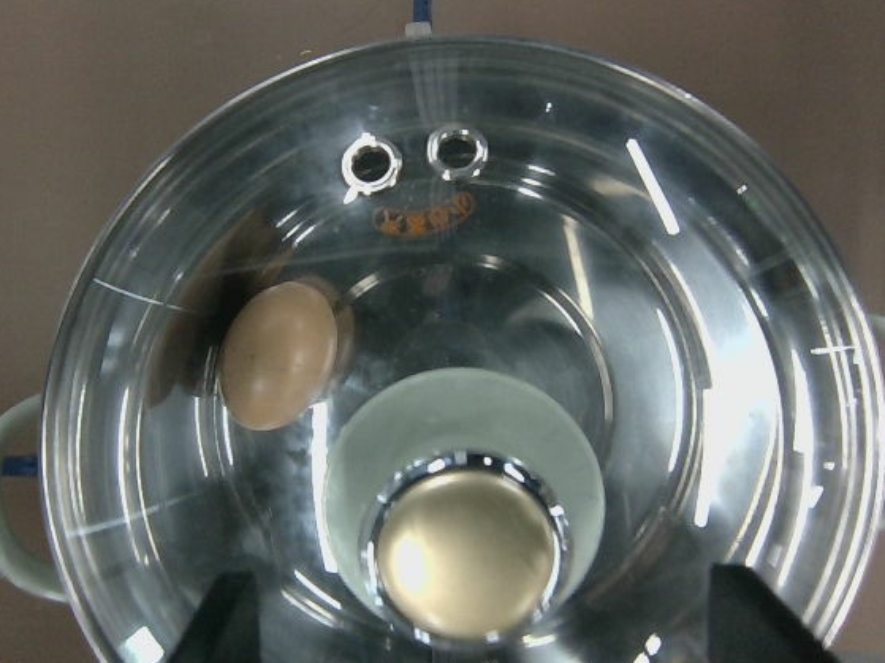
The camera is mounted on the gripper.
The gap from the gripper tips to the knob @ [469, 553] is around 16 millimetres.
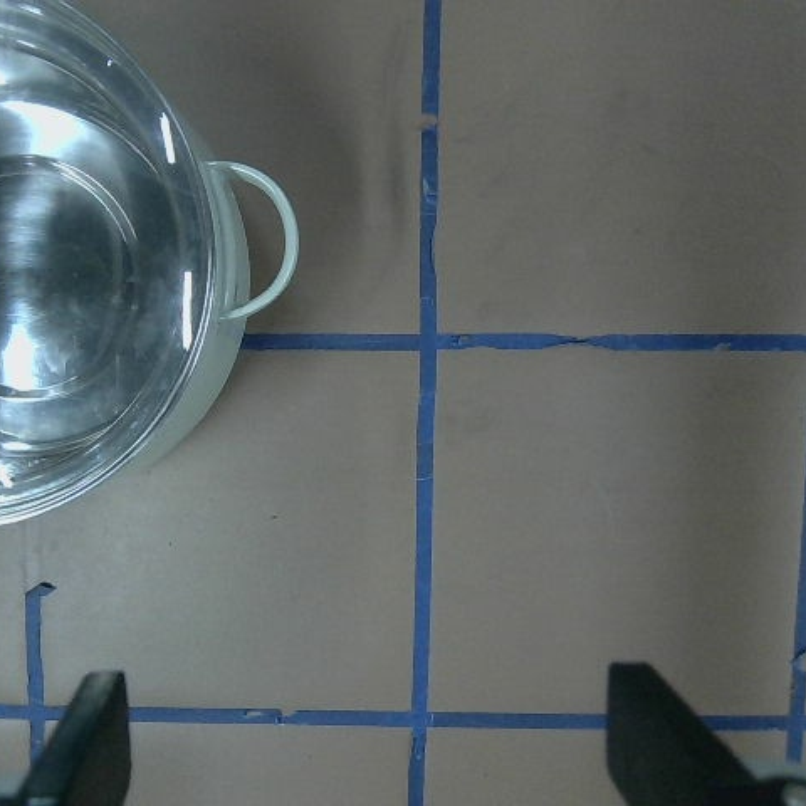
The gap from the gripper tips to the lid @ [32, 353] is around 282 millimetres.
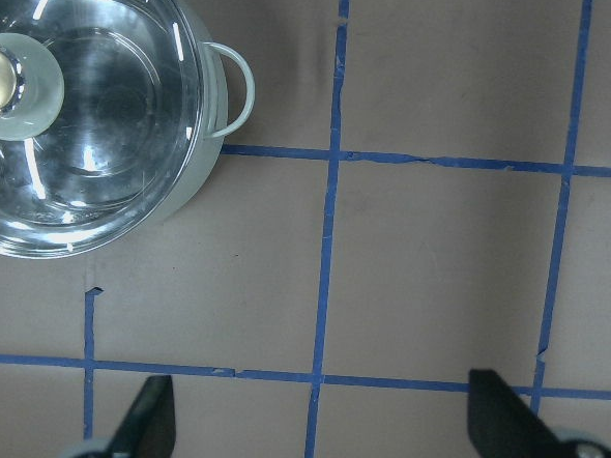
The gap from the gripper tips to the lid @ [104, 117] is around 294 millimetres.
